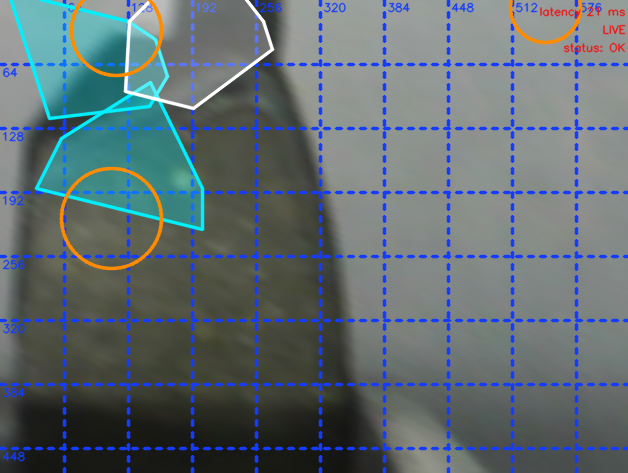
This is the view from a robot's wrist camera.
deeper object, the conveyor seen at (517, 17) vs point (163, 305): the conveyor seen at (517, 17)
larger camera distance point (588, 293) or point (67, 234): point (588, 293)
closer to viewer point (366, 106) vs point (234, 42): point (234, 42)
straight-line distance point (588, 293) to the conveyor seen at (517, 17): 151 mm
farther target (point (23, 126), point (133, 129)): point (23, 126)
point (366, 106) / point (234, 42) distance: 333 mm
